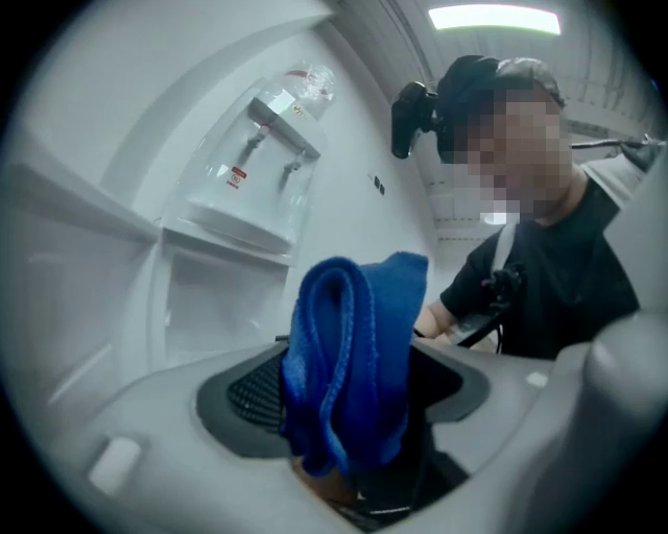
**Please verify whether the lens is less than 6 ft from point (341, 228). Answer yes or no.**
Yes

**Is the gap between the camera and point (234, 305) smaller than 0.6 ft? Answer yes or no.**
No

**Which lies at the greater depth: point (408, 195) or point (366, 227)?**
Point (408, 195)

